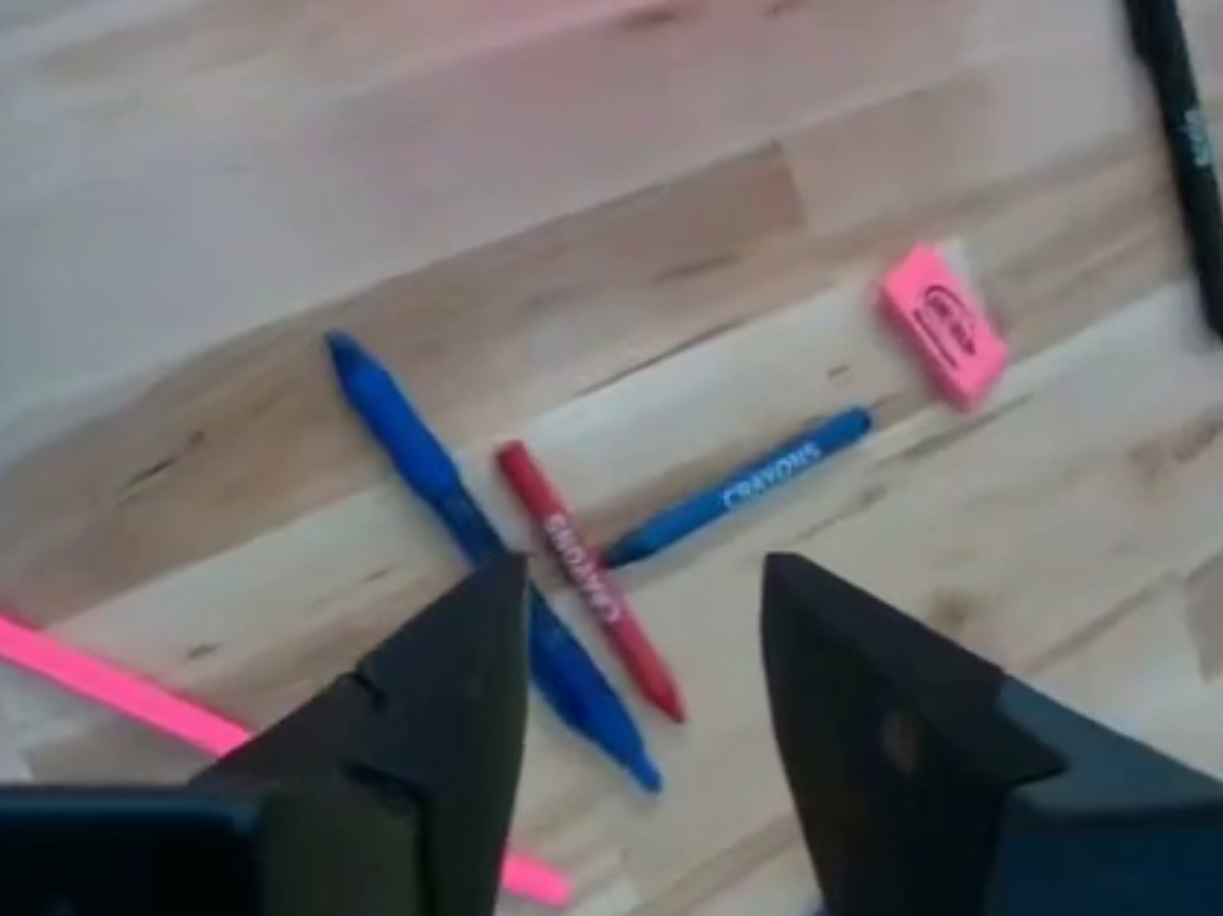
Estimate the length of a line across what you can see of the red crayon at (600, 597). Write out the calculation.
Real span ≈ 8.8 cm
Edge pixels: (502, 443), (679, 721)
Apparent span = √((679 - 502)² + (721 - 443)²) = 330 px
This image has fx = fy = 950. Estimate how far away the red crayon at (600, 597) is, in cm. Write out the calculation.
Depth = focal length · real span / apparent span = 950 · 8.8 / 330 = 25.3 cm
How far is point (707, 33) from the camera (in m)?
0.254
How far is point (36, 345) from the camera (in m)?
0.204
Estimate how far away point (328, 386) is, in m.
0.224
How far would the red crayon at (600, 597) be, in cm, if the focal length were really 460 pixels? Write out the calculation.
Depth = focal length · real span / apparent span = 460 · 8.8 / 330 = 12.3 cm
